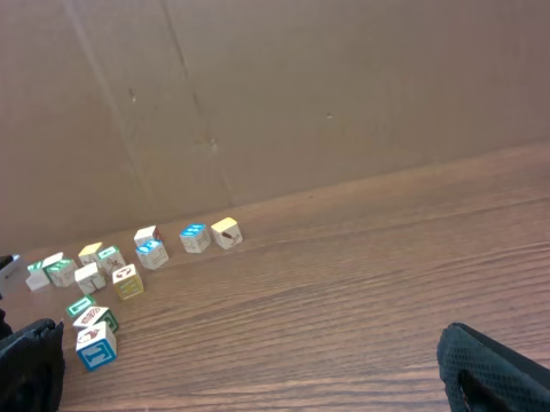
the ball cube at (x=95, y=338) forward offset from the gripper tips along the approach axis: 21.3 centimetres
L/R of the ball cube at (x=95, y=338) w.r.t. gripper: left
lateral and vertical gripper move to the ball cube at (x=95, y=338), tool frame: 17.0 centimetres left; 20.9 centimetres down
